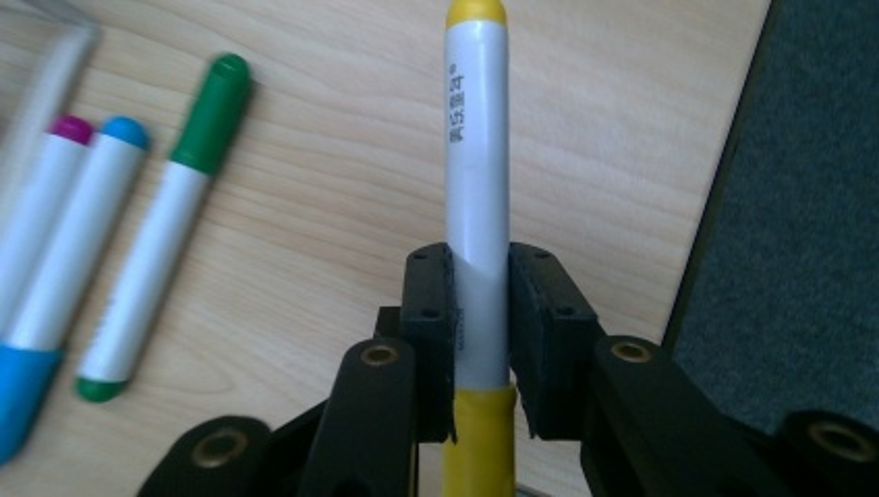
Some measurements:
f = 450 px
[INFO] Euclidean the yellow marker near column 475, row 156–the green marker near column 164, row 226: 125 mm.
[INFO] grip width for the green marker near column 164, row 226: 16 mm.
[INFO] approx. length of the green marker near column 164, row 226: 133 mm.
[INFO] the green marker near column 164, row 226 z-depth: 162 mm.
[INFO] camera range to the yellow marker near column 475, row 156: 99 mm.
